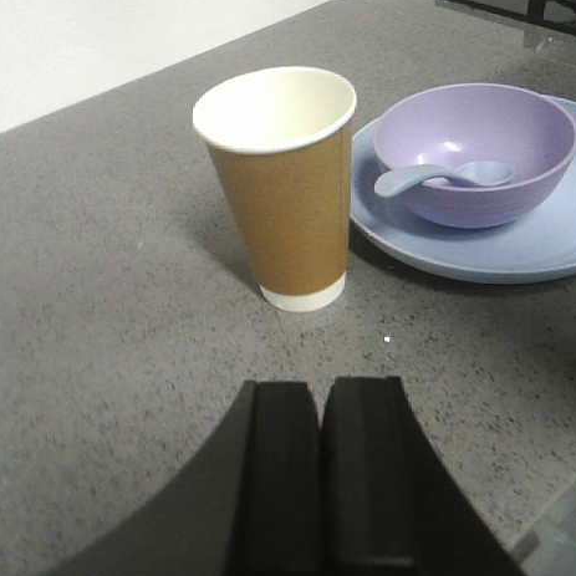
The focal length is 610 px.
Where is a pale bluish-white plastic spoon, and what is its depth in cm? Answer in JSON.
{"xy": [485, 173], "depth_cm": 47.1}
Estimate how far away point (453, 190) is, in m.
0.375
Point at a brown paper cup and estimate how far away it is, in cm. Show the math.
Pixel: (275, 125)
Endpoints: (265, 296), (276, 69)
Span in the image = sqrt((276 - 265)^2 + (296 - 69)^2) = 227 px
Actual span: about 14.1 cm
Distance from the camera = focal length * actual span / span in the image = 610 * 14.1 / 227 = 37.9 cm
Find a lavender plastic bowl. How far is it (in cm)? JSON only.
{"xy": [452, 125], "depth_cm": 47.6}
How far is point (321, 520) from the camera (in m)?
0.079
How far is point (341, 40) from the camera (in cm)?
70.4
